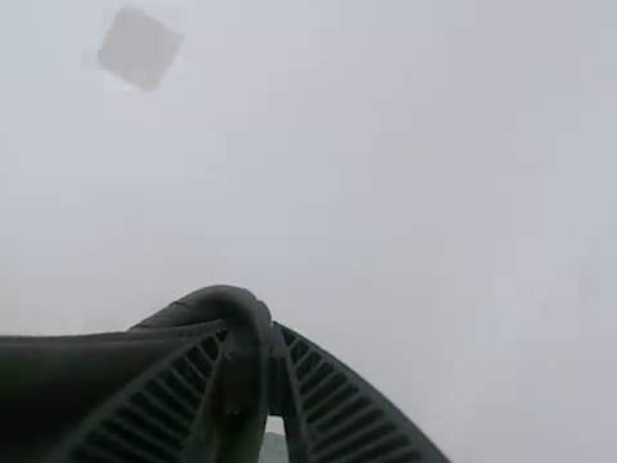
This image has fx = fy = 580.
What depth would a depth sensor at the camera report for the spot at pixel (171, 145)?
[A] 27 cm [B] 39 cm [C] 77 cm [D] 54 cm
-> D
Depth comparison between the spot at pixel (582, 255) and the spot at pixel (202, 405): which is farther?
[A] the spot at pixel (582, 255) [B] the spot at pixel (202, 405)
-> A
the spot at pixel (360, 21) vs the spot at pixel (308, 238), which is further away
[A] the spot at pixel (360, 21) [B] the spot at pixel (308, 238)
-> B
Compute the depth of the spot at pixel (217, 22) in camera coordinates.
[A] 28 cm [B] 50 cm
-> B
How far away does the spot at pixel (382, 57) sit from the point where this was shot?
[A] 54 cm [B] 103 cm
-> A
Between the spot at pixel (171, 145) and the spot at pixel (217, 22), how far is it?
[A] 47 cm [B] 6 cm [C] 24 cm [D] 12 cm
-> D
